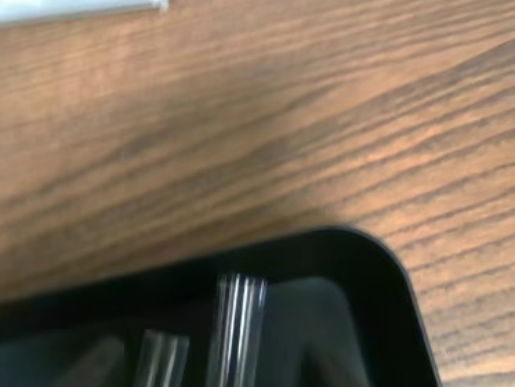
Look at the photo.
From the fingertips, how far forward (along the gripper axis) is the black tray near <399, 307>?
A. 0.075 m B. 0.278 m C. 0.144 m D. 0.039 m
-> D. 0.039 m
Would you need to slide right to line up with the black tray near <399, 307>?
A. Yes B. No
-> A. Yes
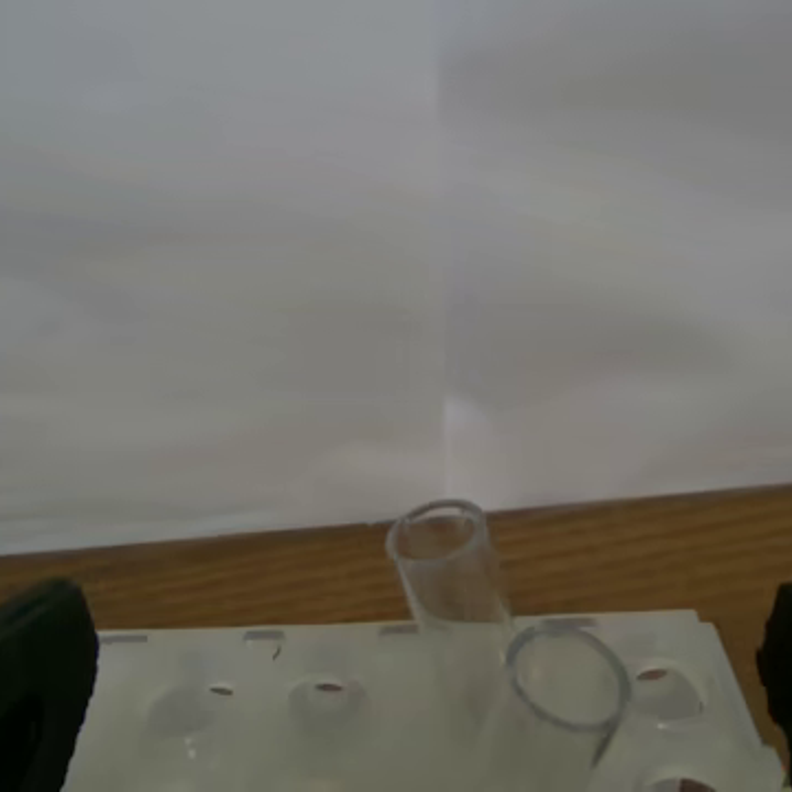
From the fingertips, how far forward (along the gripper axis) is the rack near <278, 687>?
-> 0.025 m
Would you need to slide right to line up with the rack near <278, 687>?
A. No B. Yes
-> A. No
